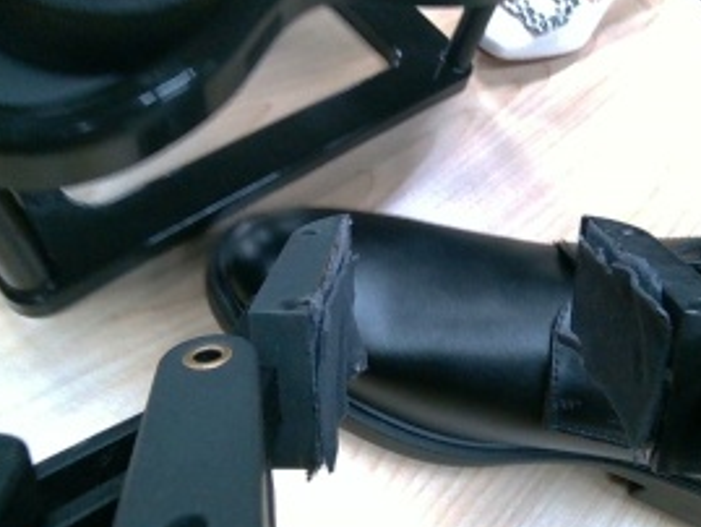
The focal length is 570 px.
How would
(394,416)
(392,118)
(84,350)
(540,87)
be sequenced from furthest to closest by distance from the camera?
(540,87) → (392,118) → (84,350) → (394,416)

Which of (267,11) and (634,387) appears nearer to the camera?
(634,387)

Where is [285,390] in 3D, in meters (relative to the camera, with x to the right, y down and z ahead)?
(-0.009, 0.017, 0.078)

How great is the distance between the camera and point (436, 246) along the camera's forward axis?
21.5 centimetres

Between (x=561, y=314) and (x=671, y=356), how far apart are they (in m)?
0.130

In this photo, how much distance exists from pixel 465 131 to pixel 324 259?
258mm

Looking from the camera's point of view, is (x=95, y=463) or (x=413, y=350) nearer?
(x=95, y=463)

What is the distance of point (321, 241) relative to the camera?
9.9cm

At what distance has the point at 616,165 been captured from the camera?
0.340 metres

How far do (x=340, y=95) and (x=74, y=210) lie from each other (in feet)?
0.465

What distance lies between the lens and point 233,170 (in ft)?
0.885

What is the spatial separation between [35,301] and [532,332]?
0.609 feet

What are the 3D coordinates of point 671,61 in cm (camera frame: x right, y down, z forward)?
(24.7, -15.6, 40.8)

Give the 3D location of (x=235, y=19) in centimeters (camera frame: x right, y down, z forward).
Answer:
(-3.4, -7.3, 17.2)

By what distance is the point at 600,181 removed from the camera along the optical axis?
33.0cm

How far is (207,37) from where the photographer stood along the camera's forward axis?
16.6cm

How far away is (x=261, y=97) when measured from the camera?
0.307 m

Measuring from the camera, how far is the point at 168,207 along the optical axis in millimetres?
254

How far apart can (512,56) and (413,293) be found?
208 millimetres

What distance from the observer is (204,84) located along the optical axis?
16.6cm

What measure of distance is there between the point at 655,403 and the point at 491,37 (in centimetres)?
30.2

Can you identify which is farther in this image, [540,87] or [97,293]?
[540,87]

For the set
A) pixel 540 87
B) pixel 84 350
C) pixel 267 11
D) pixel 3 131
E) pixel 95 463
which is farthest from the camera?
pixel 540 87
